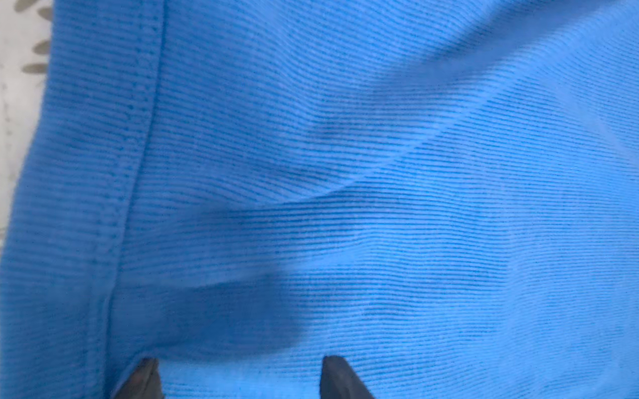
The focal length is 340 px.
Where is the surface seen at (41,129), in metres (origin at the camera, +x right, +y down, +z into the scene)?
(-0.066, -0.016, 0.068)

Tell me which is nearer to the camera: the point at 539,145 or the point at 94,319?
the point at 94,319

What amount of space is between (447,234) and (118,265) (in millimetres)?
107

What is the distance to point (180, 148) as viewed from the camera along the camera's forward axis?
84 millimetres

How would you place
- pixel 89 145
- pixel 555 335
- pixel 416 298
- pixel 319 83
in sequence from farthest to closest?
pixel 555 335 > pixel 416 298 > pixel 319 83 > pixel 89 145

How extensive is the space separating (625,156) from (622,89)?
0.087ft

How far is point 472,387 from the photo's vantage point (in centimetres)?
15.2

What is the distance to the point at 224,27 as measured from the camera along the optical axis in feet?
0.266

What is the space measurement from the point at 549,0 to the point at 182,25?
5.03 inches

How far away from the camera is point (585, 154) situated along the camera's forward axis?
6.22 inches

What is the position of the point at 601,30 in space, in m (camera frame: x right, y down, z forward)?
(0.100, -0.058, 0.146)

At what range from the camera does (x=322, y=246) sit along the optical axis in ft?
0.340

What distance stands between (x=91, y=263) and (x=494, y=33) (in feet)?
0.461

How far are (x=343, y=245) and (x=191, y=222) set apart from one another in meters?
0.046

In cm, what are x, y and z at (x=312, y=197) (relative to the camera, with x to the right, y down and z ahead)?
(-0.3, -0.1, 10.1)

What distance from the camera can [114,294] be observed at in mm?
82

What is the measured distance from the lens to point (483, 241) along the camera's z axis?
13.9 centimetres

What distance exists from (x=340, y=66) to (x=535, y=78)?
2.96 inches

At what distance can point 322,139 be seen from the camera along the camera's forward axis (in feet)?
0.324

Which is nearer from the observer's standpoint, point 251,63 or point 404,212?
point 251,63

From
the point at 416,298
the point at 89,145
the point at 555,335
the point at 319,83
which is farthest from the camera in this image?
the point at 555,335

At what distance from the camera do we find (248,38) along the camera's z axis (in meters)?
0.084

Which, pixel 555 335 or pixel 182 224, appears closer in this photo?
pixel 182 224
